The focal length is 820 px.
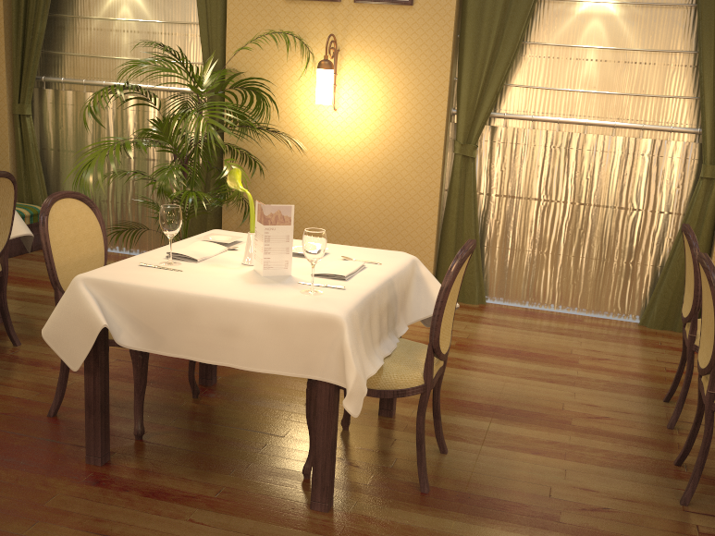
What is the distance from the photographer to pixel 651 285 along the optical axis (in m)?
5.60

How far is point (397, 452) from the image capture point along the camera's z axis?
3.43 m

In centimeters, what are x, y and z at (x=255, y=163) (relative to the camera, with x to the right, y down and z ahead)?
(-72, -74, 585)

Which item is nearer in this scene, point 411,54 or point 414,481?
point 414,481

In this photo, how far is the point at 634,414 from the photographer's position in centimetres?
398

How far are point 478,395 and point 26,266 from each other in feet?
12.1

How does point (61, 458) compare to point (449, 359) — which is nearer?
point (61, 458)

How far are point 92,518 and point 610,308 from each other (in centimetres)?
399

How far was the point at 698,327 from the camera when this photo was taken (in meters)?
3.83

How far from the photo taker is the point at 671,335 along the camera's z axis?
5.38 meters

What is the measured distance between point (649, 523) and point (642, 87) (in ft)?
11.0

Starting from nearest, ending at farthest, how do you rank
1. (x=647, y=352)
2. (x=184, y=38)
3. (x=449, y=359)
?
1. (x=449, y=359)
2. (x=647, y=352)
3. (x=184, y=38)

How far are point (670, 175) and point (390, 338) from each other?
121 inches

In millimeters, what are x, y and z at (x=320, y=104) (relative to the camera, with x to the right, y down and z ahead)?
(-261, -1157, 5850)

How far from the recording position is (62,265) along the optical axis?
347cm

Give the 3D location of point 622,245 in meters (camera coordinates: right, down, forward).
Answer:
(1.82, -0.16, 5.60)

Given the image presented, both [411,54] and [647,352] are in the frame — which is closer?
[647,352]

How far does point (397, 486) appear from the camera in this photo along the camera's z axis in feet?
10.3

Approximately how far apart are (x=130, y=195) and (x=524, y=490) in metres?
4.50

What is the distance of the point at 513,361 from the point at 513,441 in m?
1.10

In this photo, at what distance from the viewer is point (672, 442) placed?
368 centimetres

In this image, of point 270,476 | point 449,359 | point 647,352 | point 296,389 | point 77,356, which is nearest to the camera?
point 77,356

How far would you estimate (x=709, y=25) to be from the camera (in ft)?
16.6
